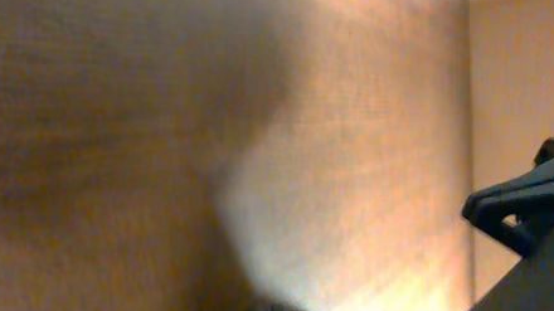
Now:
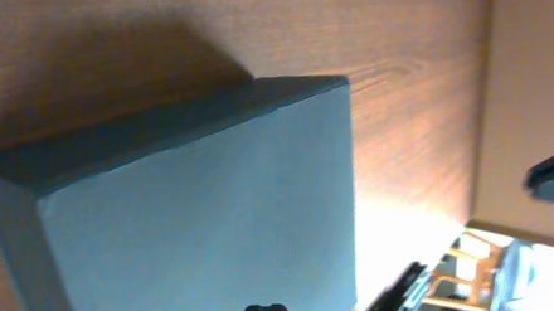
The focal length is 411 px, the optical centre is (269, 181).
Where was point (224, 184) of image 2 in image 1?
out of view
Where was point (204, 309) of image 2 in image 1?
out of view
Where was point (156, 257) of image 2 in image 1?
out of view
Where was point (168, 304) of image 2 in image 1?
out of view
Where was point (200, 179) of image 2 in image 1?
out of view
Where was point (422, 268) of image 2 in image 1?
out of view
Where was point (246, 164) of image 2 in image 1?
out of view
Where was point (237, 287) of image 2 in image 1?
out of view
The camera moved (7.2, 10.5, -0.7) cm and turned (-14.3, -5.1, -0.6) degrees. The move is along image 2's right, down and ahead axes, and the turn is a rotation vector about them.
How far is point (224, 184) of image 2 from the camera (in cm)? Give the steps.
Same point in image 1: out of view, so can't triangulate
Depth by eye ≈ 19.3 cm
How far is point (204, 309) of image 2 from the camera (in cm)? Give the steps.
Same point in image 1: out of view, so can't triangulate
Depth by eye ≈ 19.6 cm
